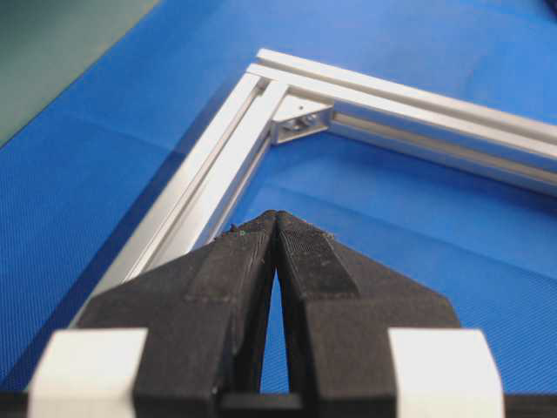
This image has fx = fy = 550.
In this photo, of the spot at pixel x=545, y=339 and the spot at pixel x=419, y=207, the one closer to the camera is the spot at pixel x=545, y=339.
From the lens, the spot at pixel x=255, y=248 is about 111 mm away.
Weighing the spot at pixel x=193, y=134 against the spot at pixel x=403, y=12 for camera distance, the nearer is the spot at pixel x=193, y=134.
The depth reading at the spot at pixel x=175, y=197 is 266 mm.
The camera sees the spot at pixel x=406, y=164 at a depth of 325 mm.
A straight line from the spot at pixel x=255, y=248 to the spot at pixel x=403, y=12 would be 382 mm long.
